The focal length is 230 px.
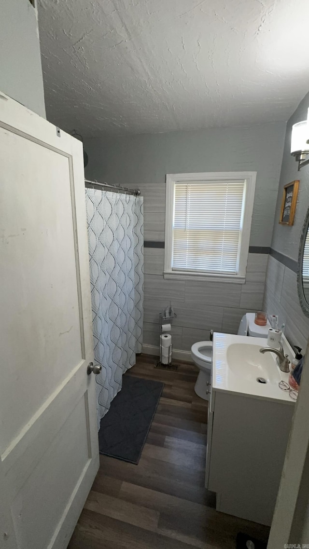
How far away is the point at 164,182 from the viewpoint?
2367 millimetres

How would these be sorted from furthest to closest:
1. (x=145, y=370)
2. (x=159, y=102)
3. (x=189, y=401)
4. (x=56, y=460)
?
(x=145, y=370) > (x=189, y=401) > (x=159, y=102) > (x=56, y=460)

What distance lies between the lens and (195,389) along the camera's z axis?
222 cm

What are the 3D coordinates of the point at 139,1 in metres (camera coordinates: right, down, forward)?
(-0.06, -1.05, 0.89)

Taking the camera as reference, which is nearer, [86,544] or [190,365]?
[86,544]

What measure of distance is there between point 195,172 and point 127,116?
30.7 inches

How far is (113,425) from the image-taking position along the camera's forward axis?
186cm

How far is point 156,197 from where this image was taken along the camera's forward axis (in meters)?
2.43

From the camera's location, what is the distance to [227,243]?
2371 mm

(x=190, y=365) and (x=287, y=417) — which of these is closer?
(x=287, y=417)

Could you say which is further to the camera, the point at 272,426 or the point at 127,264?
the point at 127,264

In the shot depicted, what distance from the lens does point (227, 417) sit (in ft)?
3.89

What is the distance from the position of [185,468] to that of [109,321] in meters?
1.15

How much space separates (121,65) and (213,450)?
2158 mm

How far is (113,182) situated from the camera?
2.53 m

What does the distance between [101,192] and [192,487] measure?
202 cm

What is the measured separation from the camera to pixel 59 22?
100 cm

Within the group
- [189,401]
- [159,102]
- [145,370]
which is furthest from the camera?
[145,370]

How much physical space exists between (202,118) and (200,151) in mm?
299

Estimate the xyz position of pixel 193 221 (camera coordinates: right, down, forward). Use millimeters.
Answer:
(410, -551, 2414)

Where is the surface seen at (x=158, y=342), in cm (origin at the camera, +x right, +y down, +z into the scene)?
(5, 82, 277)

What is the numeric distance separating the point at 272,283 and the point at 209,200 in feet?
3.27

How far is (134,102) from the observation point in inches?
66.1
